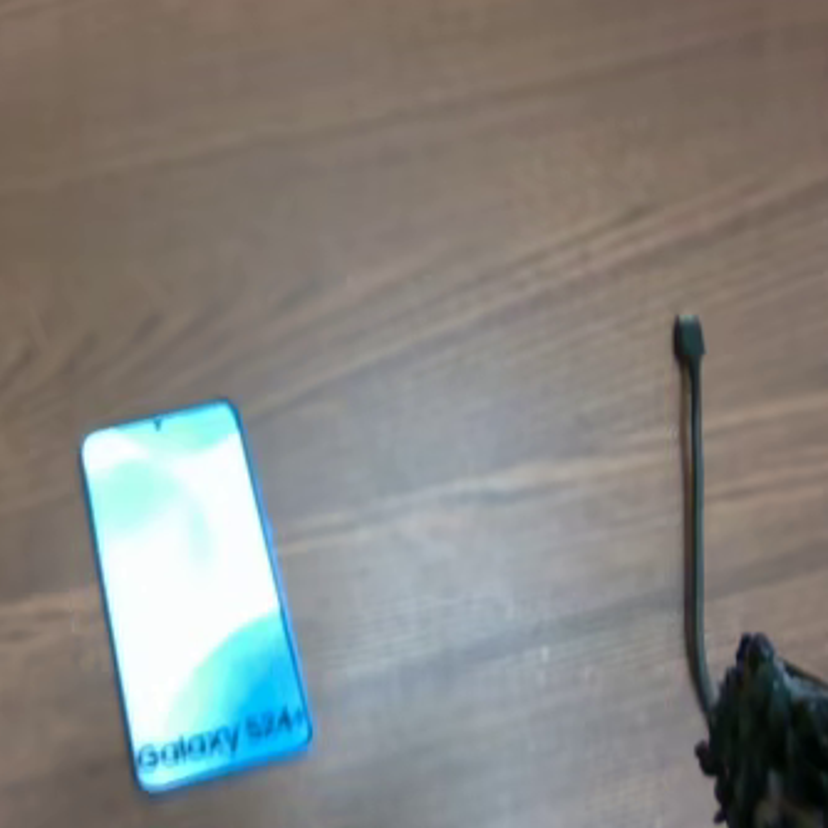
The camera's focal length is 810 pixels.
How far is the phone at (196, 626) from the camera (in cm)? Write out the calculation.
Actual span ≈ 15.7 cm
Opposite edges: (151, 417), (228, 771)
Span in pixels = √((228 − 151)² + (771 − 417)²) = 362 px
Distance from the camera = focal length × actual span ÷ span in pixels = 810 × 15.7 ÷ 362 = 35.1 cm
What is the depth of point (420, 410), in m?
0.391
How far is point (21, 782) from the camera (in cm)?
33.0
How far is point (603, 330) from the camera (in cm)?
40.9
